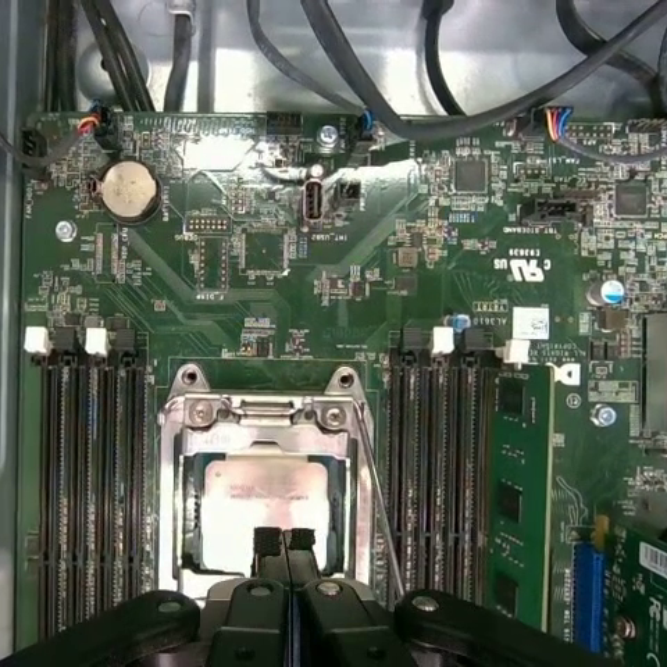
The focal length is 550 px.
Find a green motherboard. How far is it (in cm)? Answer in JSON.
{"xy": [214, 260], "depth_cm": 19.9}
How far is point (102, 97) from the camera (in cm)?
21.5
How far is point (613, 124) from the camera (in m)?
0.197
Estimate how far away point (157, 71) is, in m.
0.216
